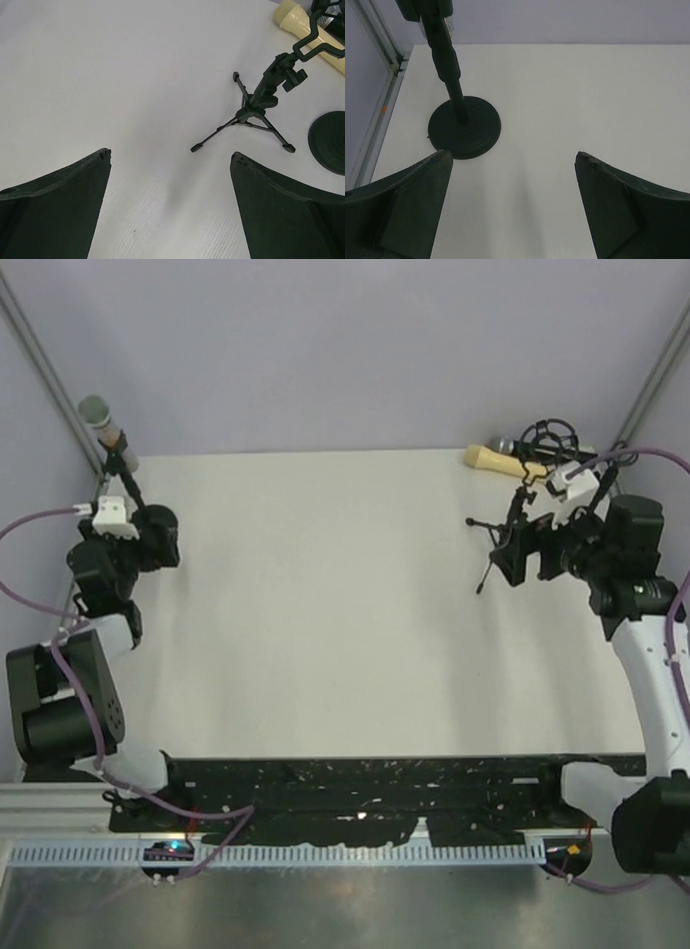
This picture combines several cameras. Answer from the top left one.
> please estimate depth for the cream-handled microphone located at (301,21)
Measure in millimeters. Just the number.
406
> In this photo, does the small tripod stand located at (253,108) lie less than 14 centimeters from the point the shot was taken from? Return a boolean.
false
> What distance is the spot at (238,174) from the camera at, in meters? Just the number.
0.130
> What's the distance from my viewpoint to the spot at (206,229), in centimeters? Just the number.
34.6
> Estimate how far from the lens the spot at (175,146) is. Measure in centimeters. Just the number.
38.9
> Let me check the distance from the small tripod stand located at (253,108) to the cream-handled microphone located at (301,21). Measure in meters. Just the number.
0.241
